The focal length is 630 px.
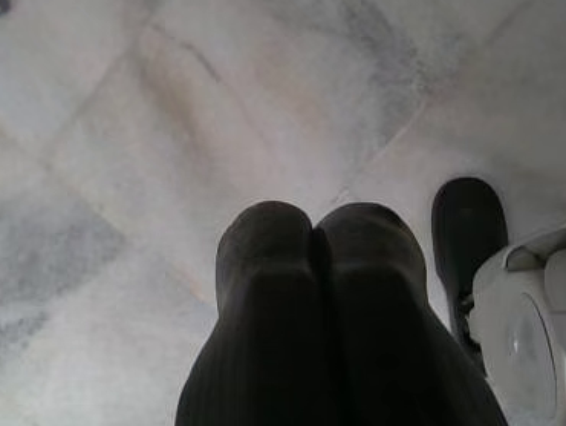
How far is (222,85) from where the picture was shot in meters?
0.635

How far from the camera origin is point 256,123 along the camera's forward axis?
0.632 m

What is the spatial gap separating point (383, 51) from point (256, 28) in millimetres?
127

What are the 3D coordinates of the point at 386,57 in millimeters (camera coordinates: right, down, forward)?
(99, -150, 609)

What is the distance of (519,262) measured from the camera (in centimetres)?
30.6

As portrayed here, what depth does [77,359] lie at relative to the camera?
682 mm

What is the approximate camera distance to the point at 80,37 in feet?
2.144

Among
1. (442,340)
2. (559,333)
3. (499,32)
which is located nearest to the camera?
(442,340)

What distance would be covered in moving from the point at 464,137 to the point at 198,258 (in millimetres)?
290

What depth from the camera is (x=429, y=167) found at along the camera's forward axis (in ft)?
2.006

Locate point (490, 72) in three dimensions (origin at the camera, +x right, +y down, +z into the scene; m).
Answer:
(0.195, -0.132, 0.597)

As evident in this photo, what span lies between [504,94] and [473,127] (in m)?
0.042

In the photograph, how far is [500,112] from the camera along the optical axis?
0.598 metres

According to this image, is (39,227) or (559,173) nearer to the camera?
(559,173)

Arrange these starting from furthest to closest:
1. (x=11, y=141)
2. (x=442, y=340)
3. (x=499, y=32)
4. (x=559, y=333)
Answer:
(x=11, y=141), (x=499, y=32), (x=559, y=333), (x=442, y=340)

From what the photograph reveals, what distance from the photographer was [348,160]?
0.622m

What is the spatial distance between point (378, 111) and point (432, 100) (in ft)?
0.169

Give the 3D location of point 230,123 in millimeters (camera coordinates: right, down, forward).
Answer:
(-53, -91, 636)

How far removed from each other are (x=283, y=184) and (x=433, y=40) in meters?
0.199

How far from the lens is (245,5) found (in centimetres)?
62.5

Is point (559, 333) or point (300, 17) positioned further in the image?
point (300, 17)

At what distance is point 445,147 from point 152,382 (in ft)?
1.270

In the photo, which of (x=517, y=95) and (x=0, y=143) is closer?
(x=517, y=95)
